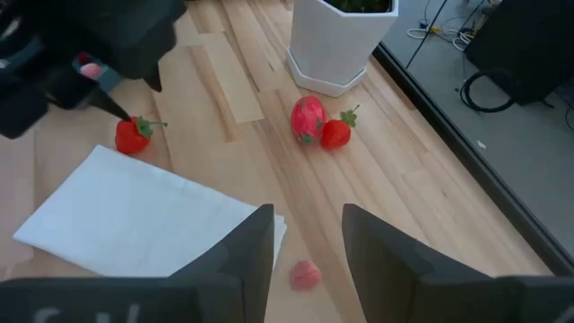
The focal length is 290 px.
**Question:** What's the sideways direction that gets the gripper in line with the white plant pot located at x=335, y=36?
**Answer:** right

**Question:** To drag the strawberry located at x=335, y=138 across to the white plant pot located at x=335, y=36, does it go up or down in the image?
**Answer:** up

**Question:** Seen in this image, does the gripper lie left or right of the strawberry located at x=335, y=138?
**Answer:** left

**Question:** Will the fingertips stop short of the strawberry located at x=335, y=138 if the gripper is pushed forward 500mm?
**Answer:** no

